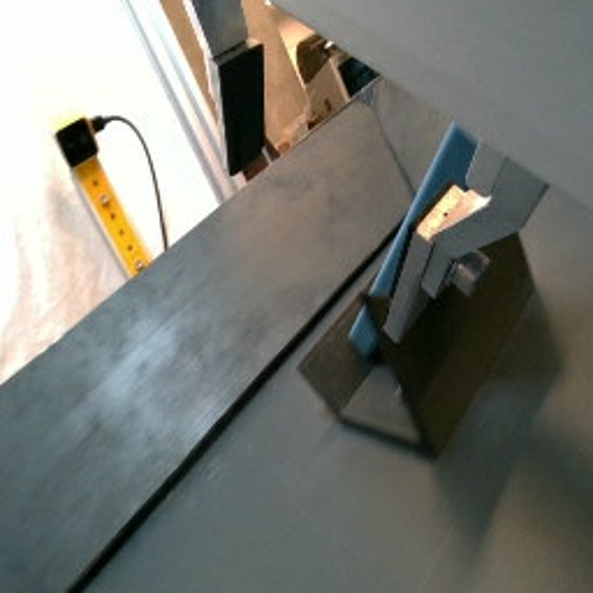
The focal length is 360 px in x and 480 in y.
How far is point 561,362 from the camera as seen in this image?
176 mm

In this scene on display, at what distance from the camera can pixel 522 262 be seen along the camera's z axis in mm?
225

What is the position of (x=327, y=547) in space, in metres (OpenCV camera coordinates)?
(0.019, 0.094, 0.182)

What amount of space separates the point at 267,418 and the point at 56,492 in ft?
0.663

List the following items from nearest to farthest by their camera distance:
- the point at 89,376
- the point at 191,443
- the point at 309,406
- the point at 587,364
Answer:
the point at 587,364 → the point at 309,406 → the point at 191,443 → the point at 89,376

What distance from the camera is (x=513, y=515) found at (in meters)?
0.139

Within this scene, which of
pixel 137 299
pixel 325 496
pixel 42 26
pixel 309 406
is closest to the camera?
pixel 325 496

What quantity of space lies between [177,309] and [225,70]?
0.311 meters

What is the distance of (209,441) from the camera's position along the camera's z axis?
35.8cm

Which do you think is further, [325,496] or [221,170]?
[221,170]

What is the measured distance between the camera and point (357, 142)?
1.882 ft

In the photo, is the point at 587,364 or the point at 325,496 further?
the point at 325,496

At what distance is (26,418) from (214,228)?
10.41 inches

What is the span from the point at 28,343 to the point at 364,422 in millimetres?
446

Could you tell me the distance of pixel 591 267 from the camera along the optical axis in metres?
0.211

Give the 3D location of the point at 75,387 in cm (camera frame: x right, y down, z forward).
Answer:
(-22.8, 7.1, 38.3)

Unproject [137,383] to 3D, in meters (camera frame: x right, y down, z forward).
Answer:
(-0.161, 0.067, 0.382)

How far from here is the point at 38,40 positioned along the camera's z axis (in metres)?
0.501

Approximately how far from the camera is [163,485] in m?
0.331

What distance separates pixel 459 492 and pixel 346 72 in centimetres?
300.0

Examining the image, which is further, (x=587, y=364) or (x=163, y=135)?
(x=163, y=135)

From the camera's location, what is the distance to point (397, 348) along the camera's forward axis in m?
0.172

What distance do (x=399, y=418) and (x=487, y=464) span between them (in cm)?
5.3
